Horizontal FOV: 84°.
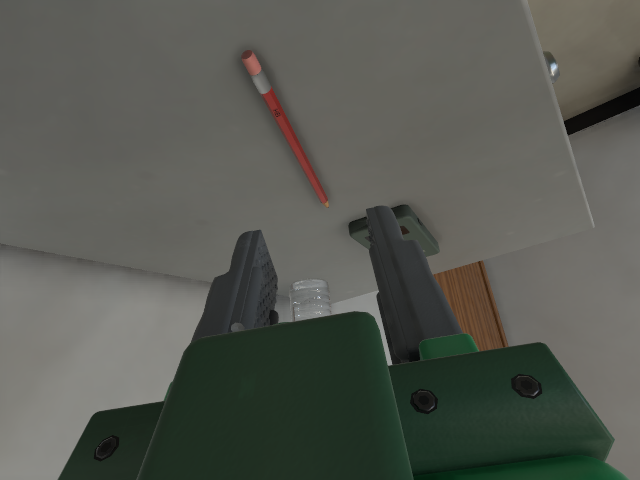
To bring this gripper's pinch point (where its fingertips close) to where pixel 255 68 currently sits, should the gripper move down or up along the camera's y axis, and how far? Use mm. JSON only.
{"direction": "up", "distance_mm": 91}

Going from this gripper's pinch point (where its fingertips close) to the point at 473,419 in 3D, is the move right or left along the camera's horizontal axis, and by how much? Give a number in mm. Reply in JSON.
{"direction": "right", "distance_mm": 26}

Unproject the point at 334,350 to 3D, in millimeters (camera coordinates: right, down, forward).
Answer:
(2, 15, 50)

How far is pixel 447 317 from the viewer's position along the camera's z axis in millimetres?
91

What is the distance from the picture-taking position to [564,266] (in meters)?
1.623

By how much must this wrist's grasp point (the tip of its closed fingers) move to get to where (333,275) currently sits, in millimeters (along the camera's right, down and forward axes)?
(21, 52, 388)

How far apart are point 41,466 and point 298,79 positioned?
0.404m

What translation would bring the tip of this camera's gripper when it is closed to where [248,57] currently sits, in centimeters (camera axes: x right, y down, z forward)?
(-3.6, -9.4, 2.1)

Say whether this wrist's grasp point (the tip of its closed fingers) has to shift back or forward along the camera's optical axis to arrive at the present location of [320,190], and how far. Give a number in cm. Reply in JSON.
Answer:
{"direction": "forward", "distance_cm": 14.4}

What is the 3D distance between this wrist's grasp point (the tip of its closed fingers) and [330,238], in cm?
25.7

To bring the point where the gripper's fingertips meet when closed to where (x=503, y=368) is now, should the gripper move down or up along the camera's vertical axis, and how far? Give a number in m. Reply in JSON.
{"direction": "down", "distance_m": 0.021}

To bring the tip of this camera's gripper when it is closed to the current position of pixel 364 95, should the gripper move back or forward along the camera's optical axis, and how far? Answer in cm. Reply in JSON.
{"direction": "forward", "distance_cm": 6.0}

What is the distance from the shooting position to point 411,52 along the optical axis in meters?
0.194

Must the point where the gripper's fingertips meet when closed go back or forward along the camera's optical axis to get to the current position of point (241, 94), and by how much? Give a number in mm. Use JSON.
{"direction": "forward", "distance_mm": 50}

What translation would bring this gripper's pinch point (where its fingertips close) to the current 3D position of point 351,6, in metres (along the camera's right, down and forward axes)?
(0.015, -0.112, 0.009)

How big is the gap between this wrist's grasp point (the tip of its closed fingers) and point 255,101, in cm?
10.9

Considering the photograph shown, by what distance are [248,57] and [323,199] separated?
153mm

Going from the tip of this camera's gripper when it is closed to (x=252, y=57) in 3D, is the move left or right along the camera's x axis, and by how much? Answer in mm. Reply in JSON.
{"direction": "left", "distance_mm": 34}

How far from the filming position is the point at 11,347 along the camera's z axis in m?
0.338
